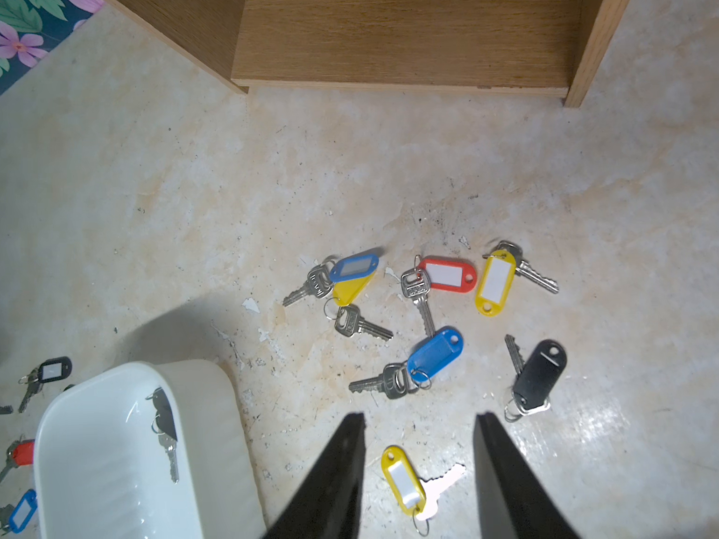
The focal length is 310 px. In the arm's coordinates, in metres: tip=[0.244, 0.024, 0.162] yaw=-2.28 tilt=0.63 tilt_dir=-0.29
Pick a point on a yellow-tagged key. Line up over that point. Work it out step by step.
Yellow-tagged key: at (403, 480)
Spot straight below the gripper: (465, 347)
Gap right in the image ~ -0.049 m
Gap up in the image ~ -0.098 m
Image right, in the arm's axes = (cos(yaw), sin(yaw)) = (cos(-2.28), sin(-2.28)) = (-0.651, -0.759)
Image up, in the arm's axes = (-sin(yaw), cos(yaw)) = (0.759, -0.651)
Move = gap right * image right + gap up * image up = -0.049 * (-0.651, -0.759) + (-0.098) * (0.759, -0.651) = (-0.042, 0.101) m
New position = tip + move = (0.244, 0.024) + (-0.042, 0.101) = (0.202, 0.125) m
Distance to move = sqrt((-0.042)**2 + 0.101**2) = 0.109 m
Lined up before the move (within 0.02 m)? 0.109 >= 0.02, so no
